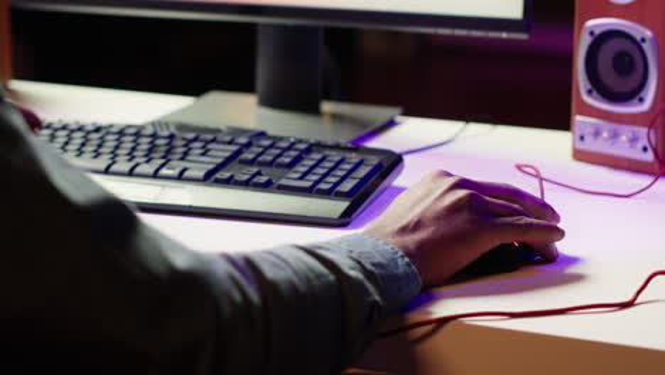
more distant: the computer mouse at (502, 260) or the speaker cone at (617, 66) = The speaker cone
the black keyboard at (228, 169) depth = 1.55 metres
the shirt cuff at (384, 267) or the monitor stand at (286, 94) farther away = The monitor stand
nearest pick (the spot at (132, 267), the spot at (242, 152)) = The spot at (132, 267)
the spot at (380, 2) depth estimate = 1.72 metres
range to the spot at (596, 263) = 1.39 metres
